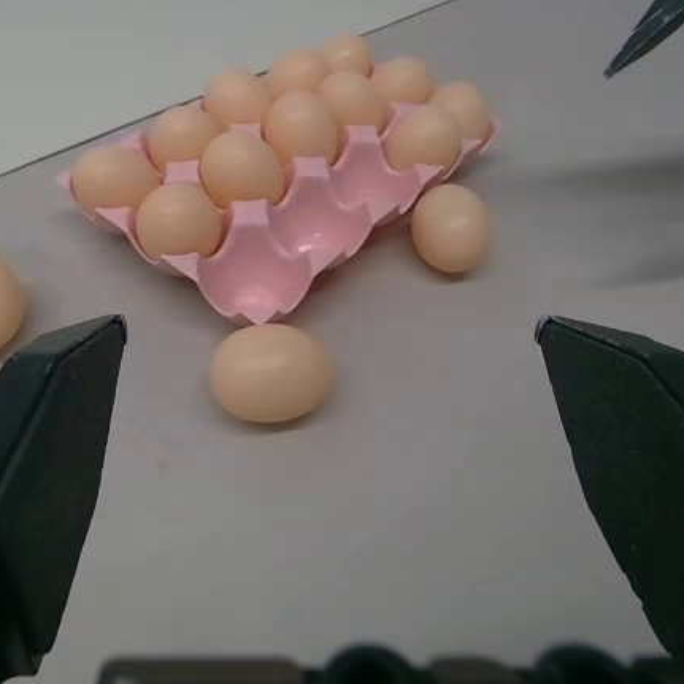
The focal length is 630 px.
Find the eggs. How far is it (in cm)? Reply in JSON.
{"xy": [268, 370], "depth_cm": 22.4}
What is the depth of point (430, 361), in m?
0.266
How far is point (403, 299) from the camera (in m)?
0.293
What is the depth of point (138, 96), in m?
0.409
